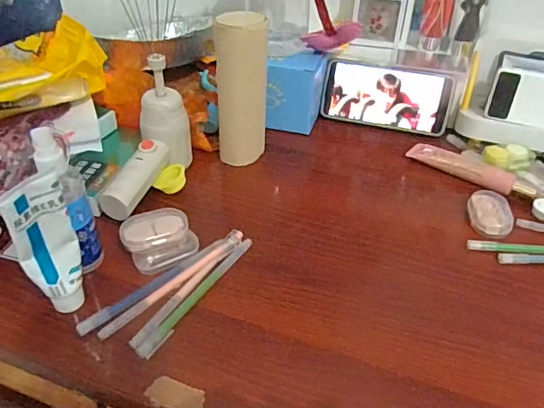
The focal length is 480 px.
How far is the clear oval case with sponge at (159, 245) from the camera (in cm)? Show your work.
Edges: (125, 248), (188, 217)
Physical size: about 6.4 cm
Apparent size = sqrt((188 - 125)^2 + (248 - 217)^2) = 70 px
Distance = focal length * physical size / apparent size = 480 * 6.4 / 70 = 43.9 cm
